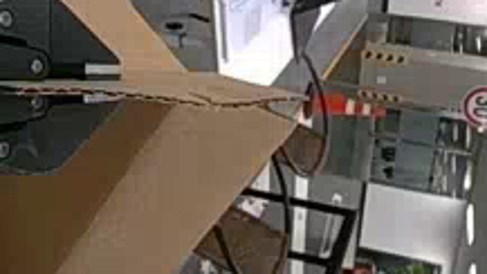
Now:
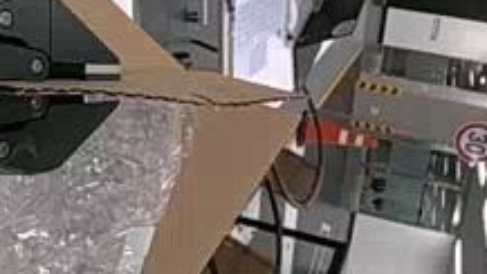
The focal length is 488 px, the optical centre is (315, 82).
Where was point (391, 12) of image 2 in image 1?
out of view
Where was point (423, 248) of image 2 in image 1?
[435, 213]
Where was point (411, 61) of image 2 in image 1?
[417, 29]
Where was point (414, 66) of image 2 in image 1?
[419, 33]
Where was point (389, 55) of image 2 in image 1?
[394, 23]
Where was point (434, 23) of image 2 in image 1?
out of view
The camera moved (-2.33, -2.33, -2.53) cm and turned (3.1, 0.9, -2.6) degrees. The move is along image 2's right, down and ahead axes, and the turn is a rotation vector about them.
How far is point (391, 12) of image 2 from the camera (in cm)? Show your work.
Match in image 1: out of view, so can't triangulate
Estimated depth ~ 913.9 cm
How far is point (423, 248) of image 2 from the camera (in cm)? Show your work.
Match in image 1: (435, 213)
Lens distortion: small
With the camera's turn undone = (435, 213) rotated by (-3.1, -0.9, 2.6) degrees = (422, 246)
Shift in y = 246 - 248 = -2 px, too small to triangulate
Estimated depth ~ 979.5 cm
